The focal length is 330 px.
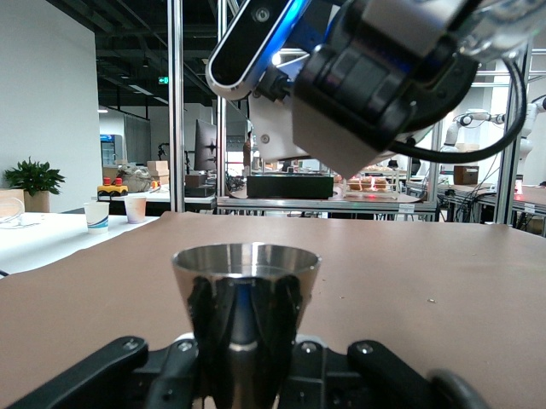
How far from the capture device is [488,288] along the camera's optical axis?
1.790 ft

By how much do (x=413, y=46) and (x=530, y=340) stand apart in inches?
16.44

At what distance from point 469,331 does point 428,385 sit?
0.377 metres

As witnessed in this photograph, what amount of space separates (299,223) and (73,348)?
2.618 ft

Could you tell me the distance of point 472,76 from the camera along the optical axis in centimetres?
16.6

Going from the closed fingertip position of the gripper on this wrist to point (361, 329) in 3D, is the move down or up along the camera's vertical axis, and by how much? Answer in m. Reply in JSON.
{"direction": "down", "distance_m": 0.087}

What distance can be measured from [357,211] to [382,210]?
0.134 metres

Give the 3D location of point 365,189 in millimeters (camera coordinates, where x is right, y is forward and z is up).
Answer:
(566, 2082, 116)

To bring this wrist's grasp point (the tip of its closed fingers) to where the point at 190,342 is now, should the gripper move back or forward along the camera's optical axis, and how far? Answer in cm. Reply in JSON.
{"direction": "back", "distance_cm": 4.8}

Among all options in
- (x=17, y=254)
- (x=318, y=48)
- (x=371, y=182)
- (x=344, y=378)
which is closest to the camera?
(x=344, y=378)

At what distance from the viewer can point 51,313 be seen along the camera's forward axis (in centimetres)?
42.6

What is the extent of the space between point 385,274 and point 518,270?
0.906 feet

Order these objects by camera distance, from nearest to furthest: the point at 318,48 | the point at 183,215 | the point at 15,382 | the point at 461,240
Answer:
the point at 318,48
the point at 15,382
the point at 461,240
the point at 183,215

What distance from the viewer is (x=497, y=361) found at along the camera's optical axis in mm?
340

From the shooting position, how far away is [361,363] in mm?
105

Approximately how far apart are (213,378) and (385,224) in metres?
1.075

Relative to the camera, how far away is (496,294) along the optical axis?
1.696 feet

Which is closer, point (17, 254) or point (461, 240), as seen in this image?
point (17, 254)

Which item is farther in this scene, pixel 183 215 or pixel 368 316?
pixel 183 215

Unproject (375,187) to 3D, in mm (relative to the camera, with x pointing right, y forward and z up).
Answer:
(626, 2065, 131)

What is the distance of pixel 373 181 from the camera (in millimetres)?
2063

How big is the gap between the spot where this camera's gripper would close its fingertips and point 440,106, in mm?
148

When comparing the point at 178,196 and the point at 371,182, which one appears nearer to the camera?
the point at 178,196

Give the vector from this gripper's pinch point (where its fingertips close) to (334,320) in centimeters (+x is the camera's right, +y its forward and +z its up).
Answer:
(8.6, 25.8, -8.2)

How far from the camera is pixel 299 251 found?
0.451 feet

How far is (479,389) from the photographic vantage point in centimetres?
29.7

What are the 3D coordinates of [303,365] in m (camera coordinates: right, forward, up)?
(0.009, 0.105, -0.050)
